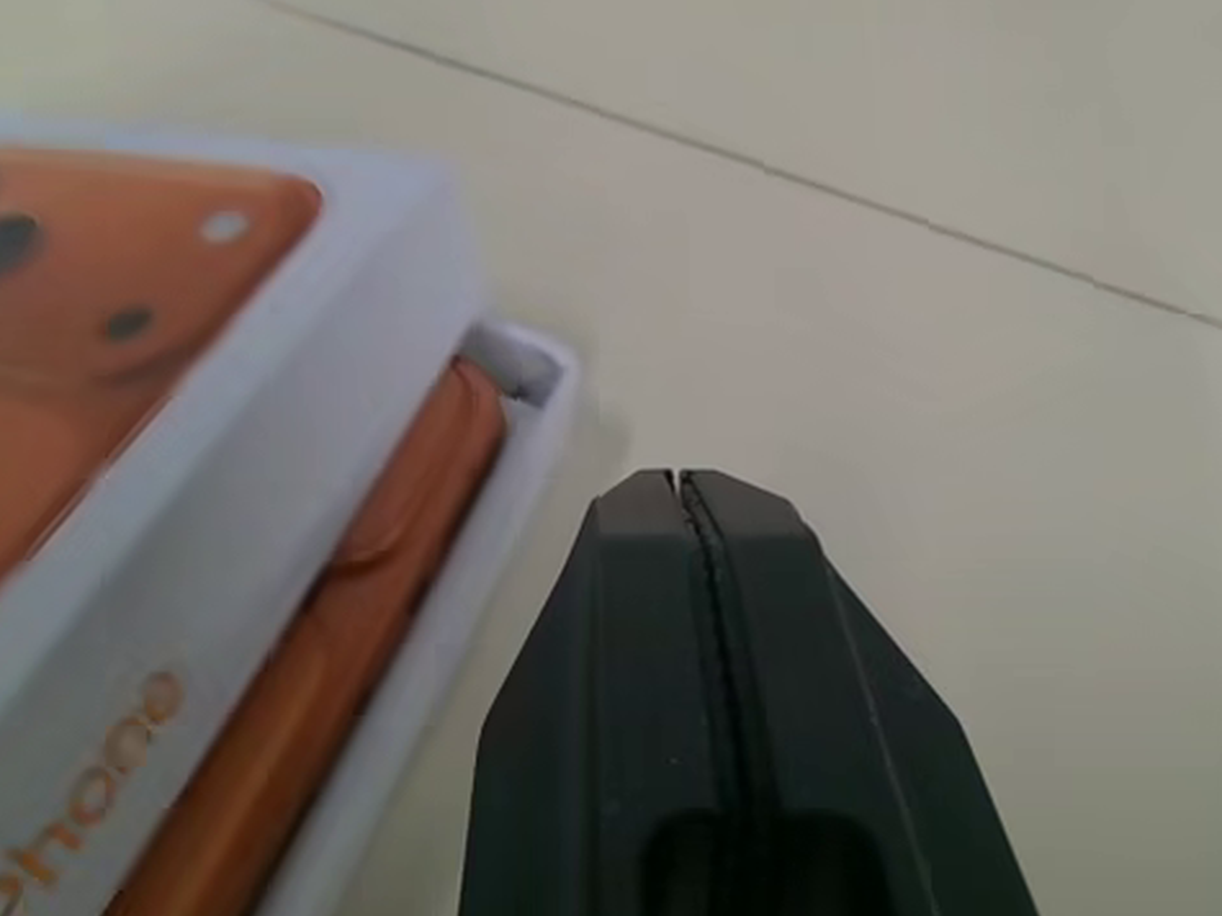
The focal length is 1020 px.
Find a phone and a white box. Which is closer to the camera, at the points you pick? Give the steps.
Phone: pixel (307, 747), depth ≈ 11.6 cm
White box: pixel (448, 572), depth ≈ 14.4 cm
Comparison: 11.6 < 14.4
Closer: phone
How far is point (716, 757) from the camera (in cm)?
6.1
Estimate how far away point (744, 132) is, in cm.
24.4
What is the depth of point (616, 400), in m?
0.179
